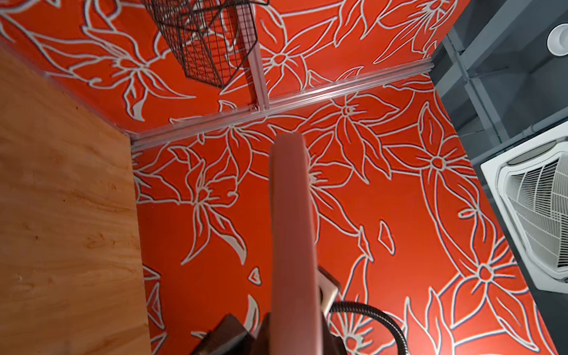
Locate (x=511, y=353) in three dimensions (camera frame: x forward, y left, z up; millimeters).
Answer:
(667, -554, -400)

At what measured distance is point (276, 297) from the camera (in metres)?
0.070

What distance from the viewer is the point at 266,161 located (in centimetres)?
81.6

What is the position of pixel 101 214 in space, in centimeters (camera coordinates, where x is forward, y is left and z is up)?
(57.1, 37.5, -7.0)

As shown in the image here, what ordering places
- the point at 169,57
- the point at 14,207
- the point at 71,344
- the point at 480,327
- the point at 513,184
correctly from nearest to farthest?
the point at 14,207
the point at 71,344
the point at 169,57
the point at 480,327
the point at 513,184

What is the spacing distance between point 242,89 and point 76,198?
44.5cm

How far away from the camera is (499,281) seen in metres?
0.706

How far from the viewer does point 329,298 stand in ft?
0.736

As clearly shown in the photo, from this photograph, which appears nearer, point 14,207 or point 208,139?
point 14,207

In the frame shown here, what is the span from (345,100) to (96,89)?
659 mm

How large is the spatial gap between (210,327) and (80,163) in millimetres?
474

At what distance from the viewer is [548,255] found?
183.2 cm

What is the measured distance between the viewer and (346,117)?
0.838m

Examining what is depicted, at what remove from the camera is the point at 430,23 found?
693 mm

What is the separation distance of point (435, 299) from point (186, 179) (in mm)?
742

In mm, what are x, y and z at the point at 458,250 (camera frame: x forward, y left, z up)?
(729, -466, -181)

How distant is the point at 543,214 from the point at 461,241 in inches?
64.52

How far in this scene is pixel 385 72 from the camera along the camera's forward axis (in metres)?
0.847

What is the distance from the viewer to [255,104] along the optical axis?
82.2 cm

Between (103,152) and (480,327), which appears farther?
(480,327)

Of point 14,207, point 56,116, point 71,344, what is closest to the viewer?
point 14,207

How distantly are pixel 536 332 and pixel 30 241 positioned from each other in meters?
1.061
